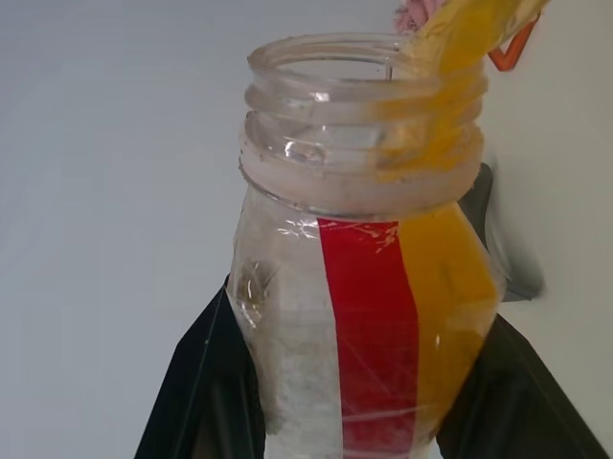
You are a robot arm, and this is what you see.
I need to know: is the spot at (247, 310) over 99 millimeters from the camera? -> Nope
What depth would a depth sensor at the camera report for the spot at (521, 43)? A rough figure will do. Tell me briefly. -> Close to 358 millimeters.
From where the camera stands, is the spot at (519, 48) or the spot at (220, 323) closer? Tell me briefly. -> Should be the spot at (220, 323).
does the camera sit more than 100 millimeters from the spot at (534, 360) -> Nope
